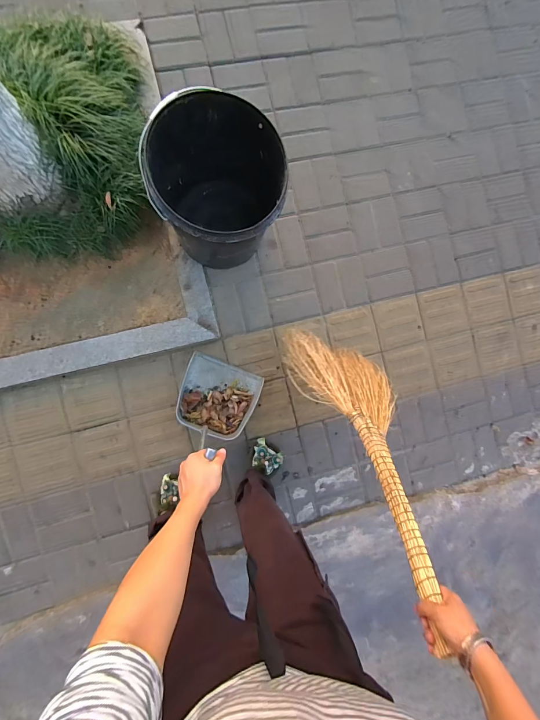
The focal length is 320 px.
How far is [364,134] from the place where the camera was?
1280mm

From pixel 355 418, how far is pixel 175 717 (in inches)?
25.03

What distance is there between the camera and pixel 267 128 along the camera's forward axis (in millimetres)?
861

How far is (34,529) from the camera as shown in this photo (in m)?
1.136

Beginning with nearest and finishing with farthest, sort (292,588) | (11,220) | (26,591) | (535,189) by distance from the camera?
(292,588)
(11,220)
(26,591)
(535,189)

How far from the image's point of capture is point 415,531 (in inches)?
23.78

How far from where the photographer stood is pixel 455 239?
1.330 meters

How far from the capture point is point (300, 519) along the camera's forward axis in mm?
1268

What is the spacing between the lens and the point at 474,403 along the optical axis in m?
1.347

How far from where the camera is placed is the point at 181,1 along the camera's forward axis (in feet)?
3.982

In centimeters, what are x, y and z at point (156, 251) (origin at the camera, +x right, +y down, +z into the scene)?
(-41.3, -39.4, 117.9)

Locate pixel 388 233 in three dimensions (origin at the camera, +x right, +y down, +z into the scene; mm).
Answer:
(475, -508, 1303)

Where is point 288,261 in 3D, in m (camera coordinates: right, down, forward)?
(0.070, -0.381, 1.252)

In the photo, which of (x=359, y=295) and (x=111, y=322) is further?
(x=359, y=295)

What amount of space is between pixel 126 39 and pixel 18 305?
980 millimetres

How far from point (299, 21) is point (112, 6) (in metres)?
0.698

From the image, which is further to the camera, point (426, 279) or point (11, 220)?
point (426, 279)

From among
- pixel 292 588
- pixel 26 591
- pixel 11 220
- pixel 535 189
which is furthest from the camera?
pixel 535 189

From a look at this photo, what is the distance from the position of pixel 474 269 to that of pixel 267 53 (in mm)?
1168

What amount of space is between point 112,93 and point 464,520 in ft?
6.472

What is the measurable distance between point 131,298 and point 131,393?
13.61 inches

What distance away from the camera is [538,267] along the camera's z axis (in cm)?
136.7

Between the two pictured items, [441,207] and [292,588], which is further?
[441,207]
